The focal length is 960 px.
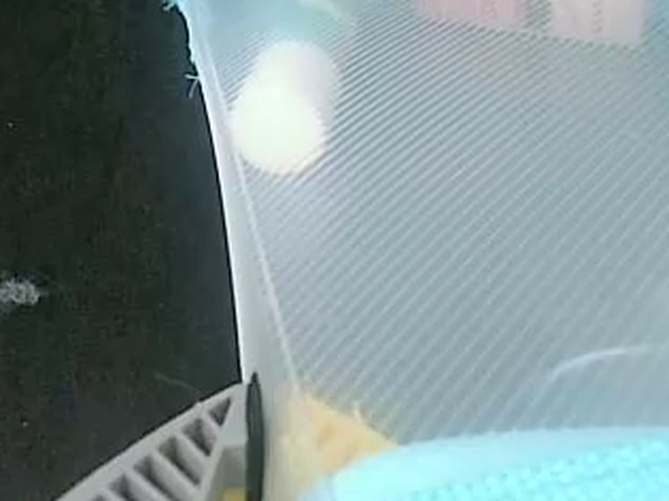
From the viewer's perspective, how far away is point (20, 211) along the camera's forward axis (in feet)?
0.906

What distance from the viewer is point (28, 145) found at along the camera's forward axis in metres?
0.276

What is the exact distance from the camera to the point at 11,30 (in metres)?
0.276

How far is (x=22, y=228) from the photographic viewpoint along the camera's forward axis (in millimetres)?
276

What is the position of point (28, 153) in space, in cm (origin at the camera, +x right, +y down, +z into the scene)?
(-8.6, -2.7, 27.6)

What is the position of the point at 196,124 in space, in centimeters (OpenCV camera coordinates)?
(-3.9, -3.6, 27.7)

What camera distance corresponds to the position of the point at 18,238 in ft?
0.905

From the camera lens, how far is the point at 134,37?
0.277m

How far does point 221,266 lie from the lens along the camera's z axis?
277 mm

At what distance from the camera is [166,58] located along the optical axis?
27.7 cm

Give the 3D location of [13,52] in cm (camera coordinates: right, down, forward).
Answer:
(-9.0, -5.6, 27.6)

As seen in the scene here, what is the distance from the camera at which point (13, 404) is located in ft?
0.904
